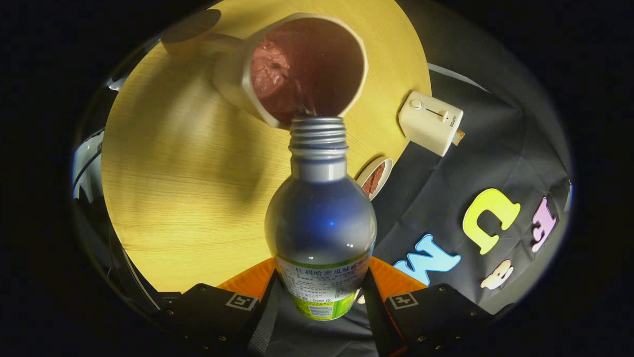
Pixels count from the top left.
**I'm wondering how far the round wooden counter at pixel <179, 192> is from pixel <288, 214>. Give it in m.**
around 0.216 m

**Work out whether the small white appliance at pixel <430, 122> or the small round rimmed disc at pixel <375, 177> is the more distant one.**
the small round rimmed disc

**Tell me the distance from the camera to the round wooden counter at pixel <179, 192>. Give it in m.**
around 0.188 m

**Seen from the camera, which is farther off, pixel <463, 241> or the bottle at pixel <321, 224>?**
pixel <463, 241>

**For the log: distance between the bottle at pixel <321, 224> and the small round rimmed disc at pixel <375, 177> (m)?**
around 0.483 m

**Work out how far pixel <347, 258> is from the camera's viewpoint. Give it in m.**
around 0.077 m

**I want to know how far pixel <192, 187> is from the camera. Give it in m.**
around 0.201 m

